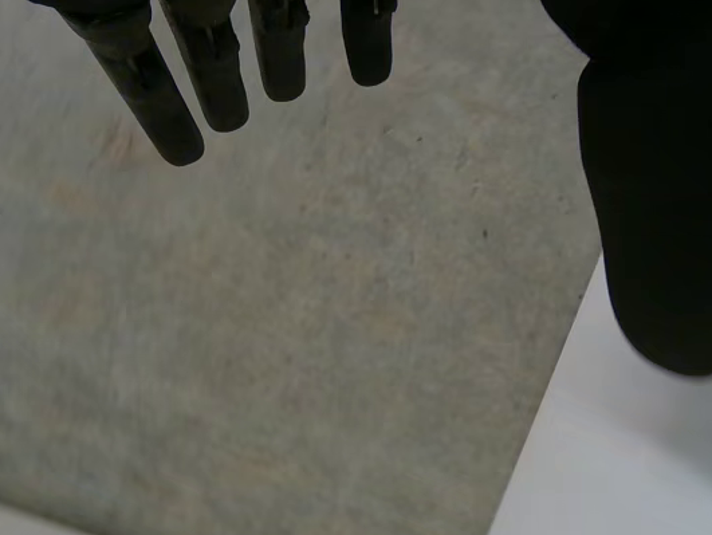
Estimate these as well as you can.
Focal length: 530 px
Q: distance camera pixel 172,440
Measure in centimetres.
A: Around 45.4 cm
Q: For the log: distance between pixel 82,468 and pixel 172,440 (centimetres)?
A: Around 8.0 cm
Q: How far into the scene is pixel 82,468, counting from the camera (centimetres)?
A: Around 45.6 cm
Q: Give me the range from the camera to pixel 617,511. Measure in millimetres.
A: Around 295 mm
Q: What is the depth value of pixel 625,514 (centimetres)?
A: Around 28.8 cm
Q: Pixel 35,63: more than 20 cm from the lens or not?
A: Yes
